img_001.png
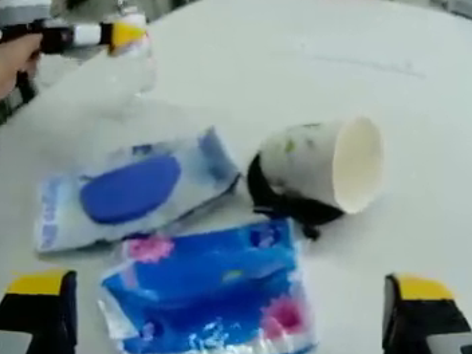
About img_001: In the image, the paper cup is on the right.
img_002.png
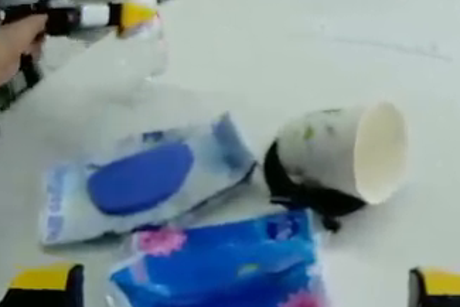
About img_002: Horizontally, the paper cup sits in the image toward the right.
